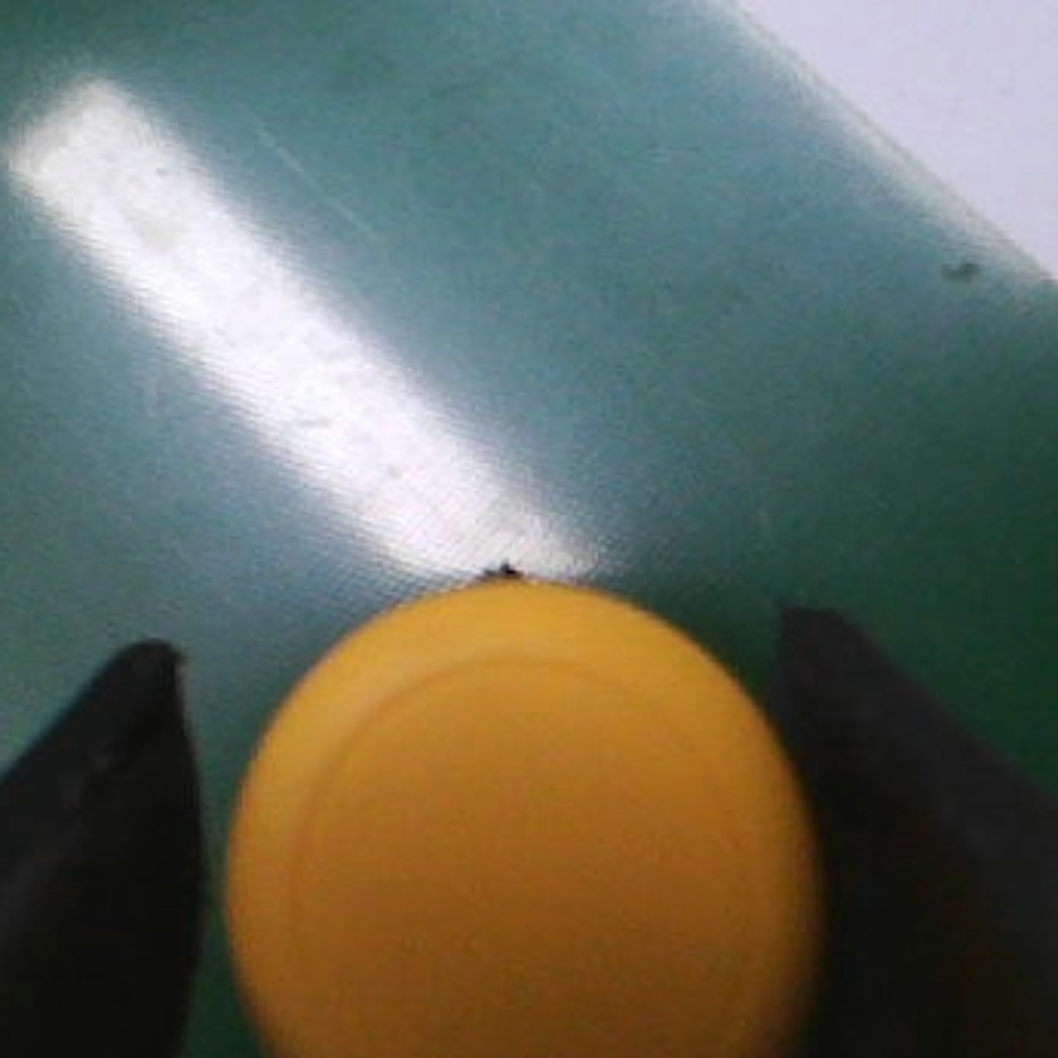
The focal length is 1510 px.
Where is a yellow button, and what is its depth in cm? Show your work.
Position in the image: (525, 881)
Opposite edges: (231, 841), (811, 841)
Size in the image = 811 − 231 = 580 px
Real size ≈ 4.1 cm
Depth = focal length × real size / size in the image = 1510 × 4.1 / 580 = 10.7 cm
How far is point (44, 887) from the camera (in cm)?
7.9
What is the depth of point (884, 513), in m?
0.170
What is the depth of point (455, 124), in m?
0.183
